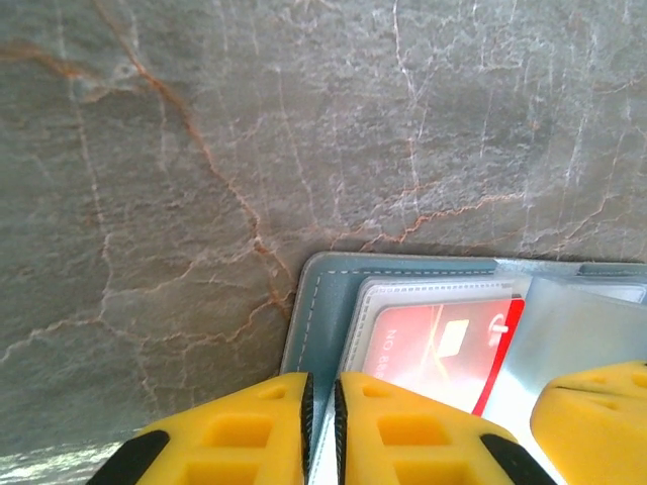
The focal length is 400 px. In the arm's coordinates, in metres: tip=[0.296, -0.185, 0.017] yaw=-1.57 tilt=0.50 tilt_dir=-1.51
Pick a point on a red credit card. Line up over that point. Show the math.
Red credit card: pixel (445, 344)
Where the gripper would land: (319, 384)
Gap right in the picture ≈ 0.035 m
Gap up in the picture ≈ 0.002 m
Picture right, in the arm's axes = (cos(yaw), sin(yaw)) = (cos(-1.57), sin(-1.57)) = (0.001, -1.000)
Picture up, in the arm's axes = (-sin(yaw), cos(yaw)) = (1.000, 0.001)
Move = gap right × picture right + gap up × picture up = 0.035 × (0.001, -1.000) + 0.002 × (1.000, 0.001) = (0.002, -0.035) m
Target = tip + move = (0.296, -0.185) + (0.002, -0.035) = (0.298, -0.220) m
Length of the move = √(0.002² + (-0.035)²) = 0.035 m
Lined up before moving (within 0.02 m)? 0.035 ≥ 0.02, so no
